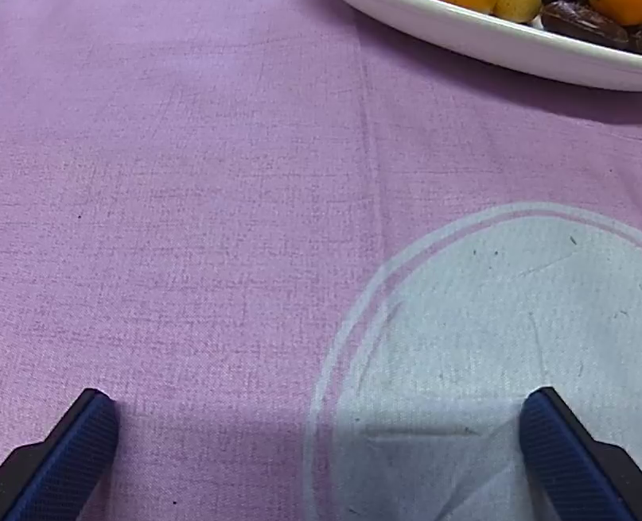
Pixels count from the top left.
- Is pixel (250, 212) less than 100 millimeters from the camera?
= Nope.
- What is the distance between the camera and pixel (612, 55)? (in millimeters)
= 144
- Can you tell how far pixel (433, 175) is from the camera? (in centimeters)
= 15.7
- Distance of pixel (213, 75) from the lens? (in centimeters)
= 19.1
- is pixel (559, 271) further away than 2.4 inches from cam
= Yep.
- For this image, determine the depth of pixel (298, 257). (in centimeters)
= 13.8
